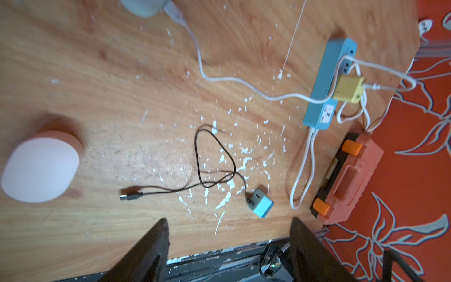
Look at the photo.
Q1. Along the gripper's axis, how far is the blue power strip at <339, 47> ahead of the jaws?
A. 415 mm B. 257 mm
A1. B

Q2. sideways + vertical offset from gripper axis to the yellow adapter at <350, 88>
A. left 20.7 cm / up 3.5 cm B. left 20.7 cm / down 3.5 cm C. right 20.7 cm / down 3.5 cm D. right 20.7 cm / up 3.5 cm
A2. D

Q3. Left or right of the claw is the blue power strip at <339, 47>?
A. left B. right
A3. B

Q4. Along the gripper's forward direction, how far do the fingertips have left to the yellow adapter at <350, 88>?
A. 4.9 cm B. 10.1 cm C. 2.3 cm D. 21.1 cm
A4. D

